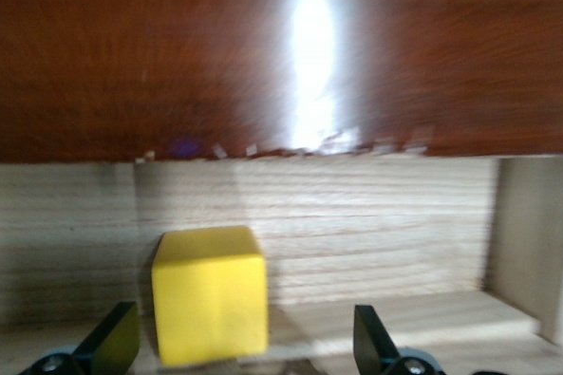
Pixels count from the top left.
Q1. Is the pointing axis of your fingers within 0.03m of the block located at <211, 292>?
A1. yes

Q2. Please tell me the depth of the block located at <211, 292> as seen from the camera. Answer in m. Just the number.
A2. 0.165

